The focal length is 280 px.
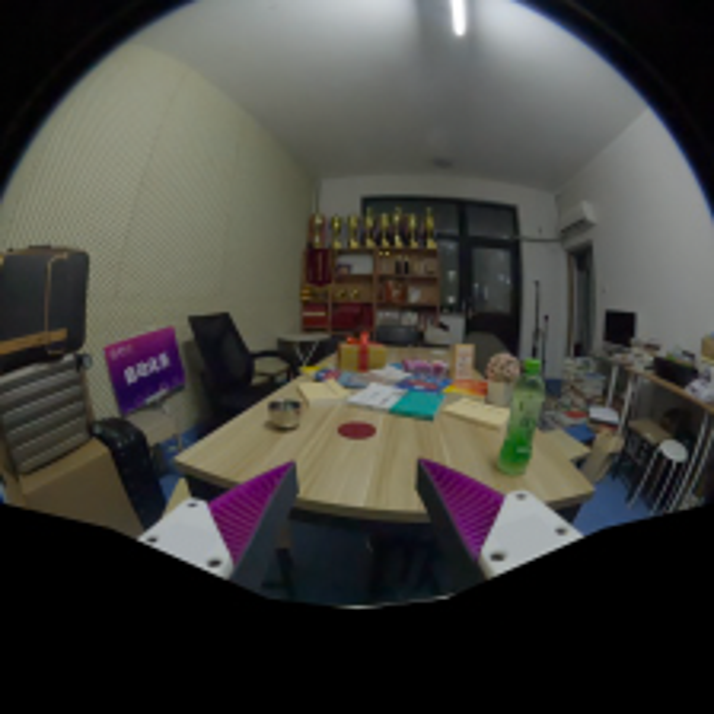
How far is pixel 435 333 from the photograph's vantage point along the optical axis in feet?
10.545

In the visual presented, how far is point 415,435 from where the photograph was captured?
631 mm

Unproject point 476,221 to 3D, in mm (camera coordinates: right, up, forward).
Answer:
(1664, 1893, 3355)

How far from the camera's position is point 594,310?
2.546m

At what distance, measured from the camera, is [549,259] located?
126.11 inches

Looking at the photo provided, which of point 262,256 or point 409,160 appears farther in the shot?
point 409,160

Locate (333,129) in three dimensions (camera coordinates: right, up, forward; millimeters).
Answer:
(-271, 2392, 2190)

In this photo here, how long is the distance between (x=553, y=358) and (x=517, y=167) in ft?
9.162

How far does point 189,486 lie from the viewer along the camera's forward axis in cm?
44.7

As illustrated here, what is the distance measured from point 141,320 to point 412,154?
335.7 cm

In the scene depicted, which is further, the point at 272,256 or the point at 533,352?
the point at 533,352

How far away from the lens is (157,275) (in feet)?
4.421

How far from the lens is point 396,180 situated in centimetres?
341.0

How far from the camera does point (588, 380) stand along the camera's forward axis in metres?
1.702

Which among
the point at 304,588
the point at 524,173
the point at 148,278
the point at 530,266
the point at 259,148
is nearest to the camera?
the point at 304,588

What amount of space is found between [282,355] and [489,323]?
2.887 m

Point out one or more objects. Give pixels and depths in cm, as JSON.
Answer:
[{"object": "small grey bowl", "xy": [285, 412], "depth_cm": 62.1}]

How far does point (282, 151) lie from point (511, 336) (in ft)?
12.562
